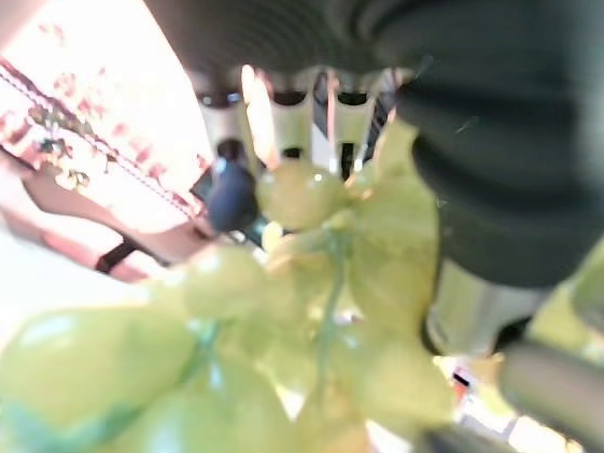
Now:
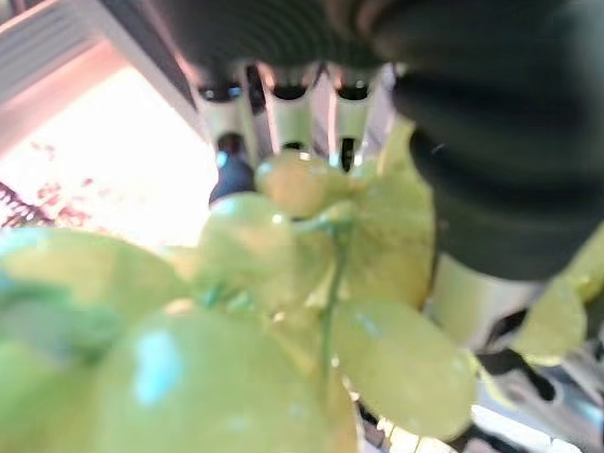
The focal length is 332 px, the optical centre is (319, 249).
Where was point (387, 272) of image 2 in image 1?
moved
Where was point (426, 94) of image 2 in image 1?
on the gripper
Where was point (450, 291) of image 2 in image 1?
on the gripper
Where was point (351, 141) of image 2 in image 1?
on the gripper
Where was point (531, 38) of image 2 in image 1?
on the gripper
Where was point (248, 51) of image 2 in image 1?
on the gripper
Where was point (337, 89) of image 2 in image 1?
on the gripper
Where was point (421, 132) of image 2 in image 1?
on the gripper
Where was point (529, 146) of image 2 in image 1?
on the gripper
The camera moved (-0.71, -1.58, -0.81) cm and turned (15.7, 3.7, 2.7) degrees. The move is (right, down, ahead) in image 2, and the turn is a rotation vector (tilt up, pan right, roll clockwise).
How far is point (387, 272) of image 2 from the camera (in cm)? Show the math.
Match in image 1: it moved, so can't triangulate
Depth by eye ≈ 8.9 cm
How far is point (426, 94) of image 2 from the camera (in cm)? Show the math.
Match in image 1: it moves with the camera, so can't triangulate
Depth by eye ≈ 5.5 cm
